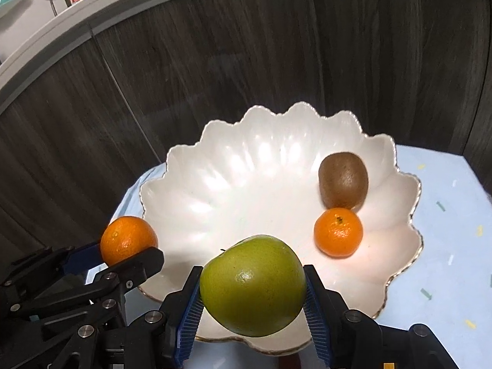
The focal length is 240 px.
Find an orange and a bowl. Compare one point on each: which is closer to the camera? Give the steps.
Orange: pixel (337, 231), depth: about 19.9 cm
Bowl: pixel (248, 178), depth: about 30.8 cm
Comparison: 19.9 < 30.8
Closer: orange
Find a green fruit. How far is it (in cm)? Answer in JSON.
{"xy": [252, 288], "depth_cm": 8.4}
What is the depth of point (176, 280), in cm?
21.3
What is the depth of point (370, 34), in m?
0.309
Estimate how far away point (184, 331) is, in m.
0.073
